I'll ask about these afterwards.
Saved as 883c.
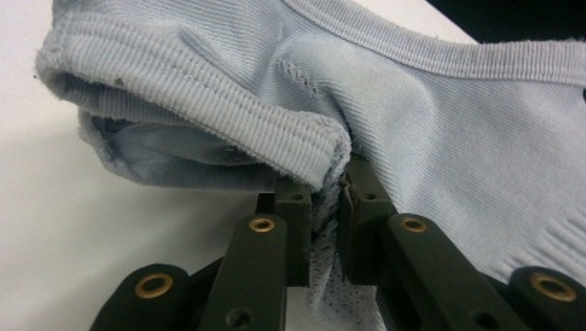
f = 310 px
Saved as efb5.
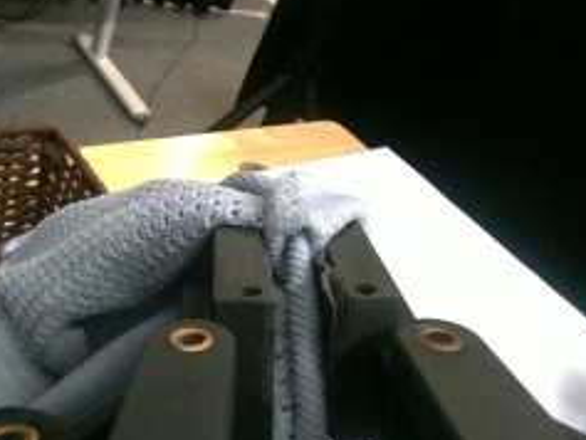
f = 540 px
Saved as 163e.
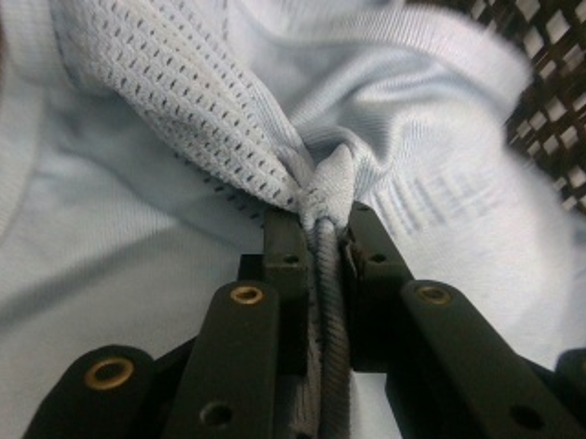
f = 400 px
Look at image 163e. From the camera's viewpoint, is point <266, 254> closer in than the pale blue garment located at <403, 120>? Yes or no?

yes

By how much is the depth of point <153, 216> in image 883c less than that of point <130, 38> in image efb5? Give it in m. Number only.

1.972

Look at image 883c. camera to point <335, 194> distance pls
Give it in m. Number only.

0.094

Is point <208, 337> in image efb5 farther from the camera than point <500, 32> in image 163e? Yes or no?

no

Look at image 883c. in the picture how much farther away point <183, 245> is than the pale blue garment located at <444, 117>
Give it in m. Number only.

0.036

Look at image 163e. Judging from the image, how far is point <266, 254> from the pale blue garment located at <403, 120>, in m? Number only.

0.050

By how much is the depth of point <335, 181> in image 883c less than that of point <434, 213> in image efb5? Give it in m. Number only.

0.631

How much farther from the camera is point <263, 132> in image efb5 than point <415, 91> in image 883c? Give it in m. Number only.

0.613

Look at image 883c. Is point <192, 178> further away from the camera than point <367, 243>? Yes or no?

yes

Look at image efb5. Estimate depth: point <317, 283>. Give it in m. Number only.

0.094

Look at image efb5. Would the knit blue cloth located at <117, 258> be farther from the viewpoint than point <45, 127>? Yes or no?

no

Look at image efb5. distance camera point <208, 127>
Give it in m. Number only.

1.887

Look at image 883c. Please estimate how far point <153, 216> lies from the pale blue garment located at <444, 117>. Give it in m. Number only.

0.148

